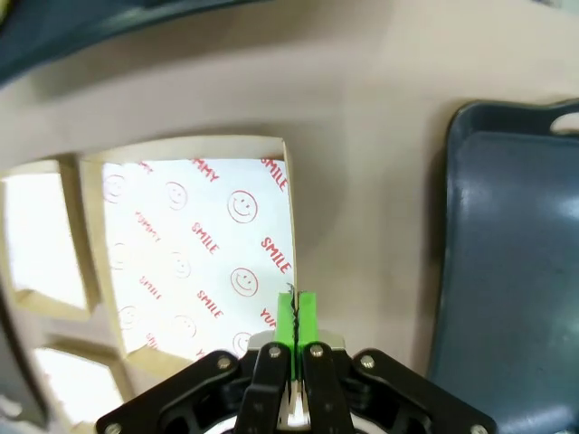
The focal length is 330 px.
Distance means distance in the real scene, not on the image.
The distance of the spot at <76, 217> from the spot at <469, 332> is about 34.7 cm.
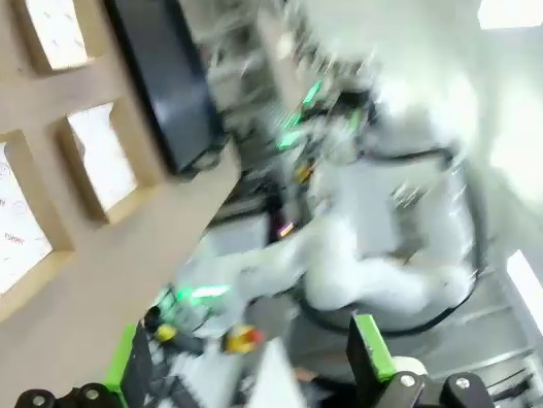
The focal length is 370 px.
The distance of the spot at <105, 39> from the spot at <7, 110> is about 25.2 cm.
